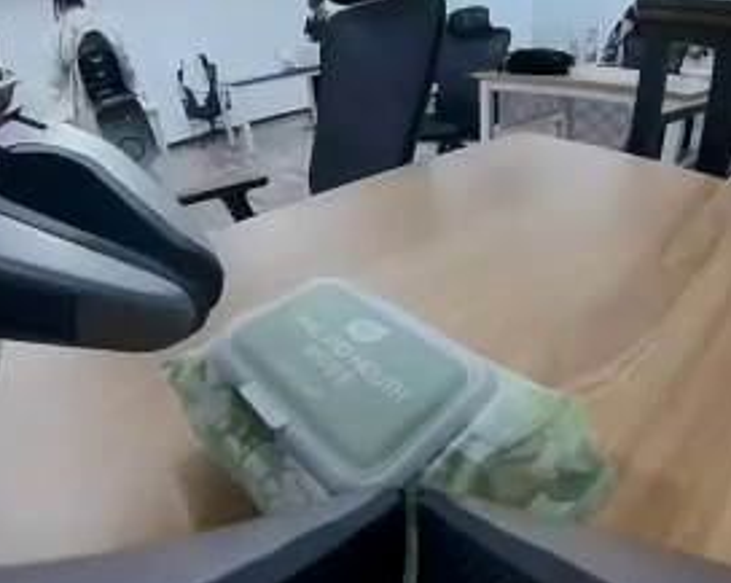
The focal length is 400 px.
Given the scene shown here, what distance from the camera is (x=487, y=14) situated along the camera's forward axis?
6.935ft

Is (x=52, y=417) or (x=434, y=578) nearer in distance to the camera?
(x=434, y=578)

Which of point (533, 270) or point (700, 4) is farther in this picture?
point (700, 4)

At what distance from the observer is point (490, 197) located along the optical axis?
432 millimetres

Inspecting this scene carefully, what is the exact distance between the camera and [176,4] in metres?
3.997

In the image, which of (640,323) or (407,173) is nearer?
(640,323)

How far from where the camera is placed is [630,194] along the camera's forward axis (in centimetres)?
40.8

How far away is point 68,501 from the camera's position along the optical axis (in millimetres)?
180

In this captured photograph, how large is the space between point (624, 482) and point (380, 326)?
131mm

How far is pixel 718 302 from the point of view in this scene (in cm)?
23.3

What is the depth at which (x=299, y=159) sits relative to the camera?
3760 mm

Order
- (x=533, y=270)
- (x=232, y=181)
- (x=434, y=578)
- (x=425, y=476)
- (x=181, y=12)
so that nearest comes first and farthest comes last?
(x=434, y=578)
(x=425, y=476)
(x=533, y=270)
(x=232, y=181)
(x=181, y=12)

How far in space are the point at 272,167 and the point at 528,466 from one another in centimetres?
381.2

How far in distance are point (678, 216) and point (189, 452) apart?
18.81 inches

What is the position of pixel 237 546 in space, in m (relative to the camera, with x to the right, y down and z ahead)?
(-0.025, 0.047, 0.068)

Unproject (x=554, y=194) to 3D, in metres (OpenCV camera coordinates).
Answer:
(0.213, -0.111, 0.423)

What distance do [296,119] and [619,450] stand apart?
5503 mm

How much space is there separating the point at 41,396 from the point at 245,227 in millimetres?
264

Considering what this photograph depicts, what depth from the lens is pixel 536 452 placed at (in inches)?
4.69

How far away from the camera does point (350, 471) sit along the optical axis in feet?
0.362

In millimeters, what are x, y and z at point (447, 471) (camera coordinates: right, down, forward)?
(23, 52, 110)

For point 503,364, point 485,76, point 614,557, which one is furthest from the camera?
point 485,76

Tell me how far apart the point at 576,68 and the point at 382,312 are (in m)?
2.218
